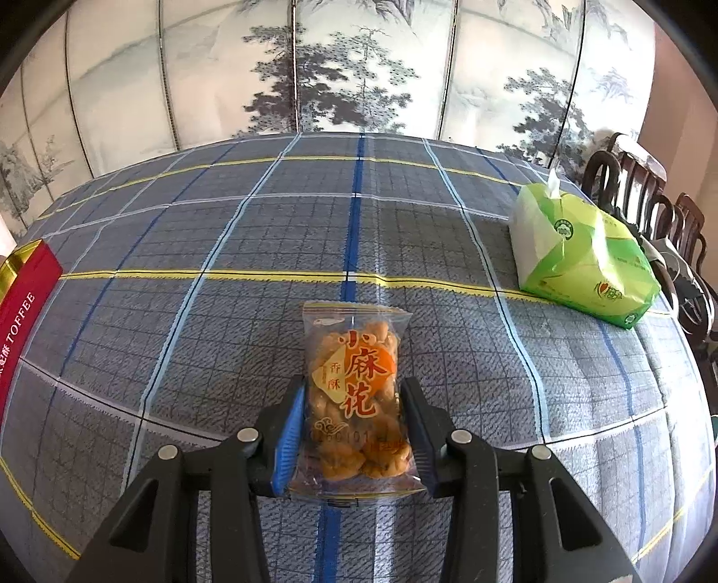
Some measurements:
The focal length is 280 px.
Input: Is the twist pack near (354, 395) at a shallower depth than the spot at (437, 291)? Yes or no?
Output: Yes
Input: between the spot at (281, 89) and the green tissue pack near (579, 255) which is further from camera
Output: spot at (281, 89)
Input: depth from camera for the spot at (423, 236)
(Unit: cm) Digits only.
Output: 20.2
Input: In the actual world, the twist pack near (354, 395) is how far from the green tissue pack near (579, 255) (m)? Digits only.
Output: 0.166
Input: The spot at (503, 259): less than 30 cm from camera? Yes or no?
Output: Yes
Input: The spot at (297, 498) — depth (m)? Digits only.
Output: 0.091
